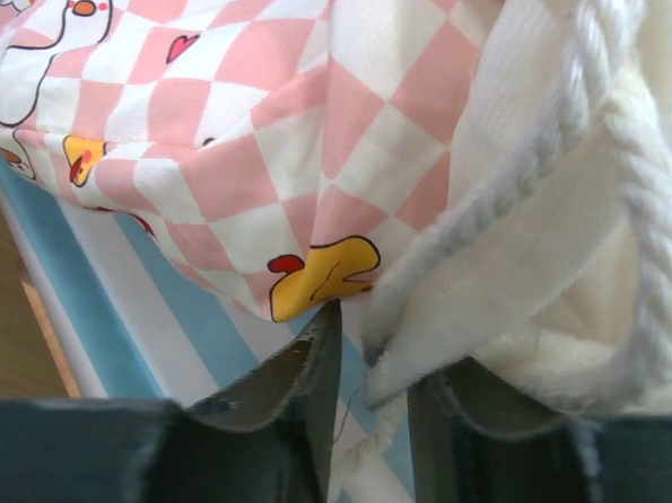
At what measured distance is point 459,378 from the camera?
0.09 meters

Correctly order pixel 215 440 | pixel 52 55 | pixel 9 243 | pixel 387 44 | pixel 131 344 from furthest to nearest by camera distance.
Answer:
pixel 9 243
pixel 131 344
pixel 52 55
pixel 387 44
pixel 215 440

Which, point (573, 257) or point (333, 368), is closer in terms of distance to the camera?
point (573, 257)

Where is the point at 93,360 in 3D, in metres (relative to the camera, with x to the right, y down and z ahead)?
(-0.100, 0.045, 0.209)

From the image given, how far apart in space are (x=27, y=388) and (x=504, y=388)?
22.2 centimetres

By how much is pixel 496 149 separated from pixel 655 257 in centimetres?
2.8

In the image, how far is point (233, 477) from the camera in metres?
0.05

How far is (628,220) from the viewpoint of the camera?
0.07 meters

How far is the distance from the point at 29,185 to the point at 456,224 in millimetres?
250

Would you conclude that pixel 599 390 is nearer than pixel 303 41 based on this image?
Yes

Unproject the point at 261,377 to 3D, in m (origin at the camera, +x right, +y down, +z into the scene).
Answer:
(-0.014, 0.023, 0.092)

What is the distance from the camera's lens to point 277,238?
0.362ft

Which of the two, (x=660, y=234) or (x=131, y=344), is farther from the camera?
(x=131, y=344)

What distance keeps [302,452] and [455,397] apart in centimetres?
2.7

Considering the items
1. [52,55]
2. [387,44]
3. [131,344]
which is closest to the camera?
[387,44]

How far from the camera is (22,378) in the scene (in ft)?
0.75

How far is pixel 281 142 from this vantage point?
0.331 ft

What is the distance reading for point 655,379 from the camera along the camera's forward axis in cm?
6.7

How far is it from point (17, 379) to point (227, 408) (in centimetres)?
19.5

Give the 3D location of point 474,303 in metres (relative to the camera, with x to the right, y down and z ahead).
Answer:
(0.024, 0.009, 0.083)

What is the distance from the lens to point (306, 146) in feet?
0.33

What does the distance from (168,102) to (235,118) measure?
0.067 ft

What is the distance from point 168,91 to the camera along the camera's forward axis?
11.3 centimetres
